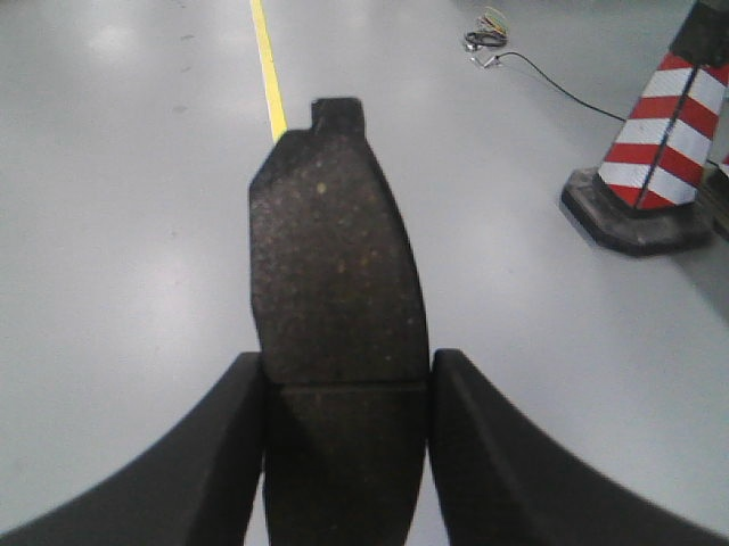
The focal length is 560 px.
From where the picture was taken, the spot at (663,315) is about 4.6ft away.
From where the picture was taken, the spot at (570,29) is about 9.2ft away.
From where the picture was taken, the spot at (168,288) is about 4.8ft away.
From where the picture was taken, the spot at (197,47) is about 8.6ft away.
From where the picture was taken, the spot at (554,181) is about 6.0ft away.
From where the picture was taken, the spot at (563,146) is about 6.6ft away.
Between the spot at (491,31) and the spot at (563,146), the distance is 3.1ft.
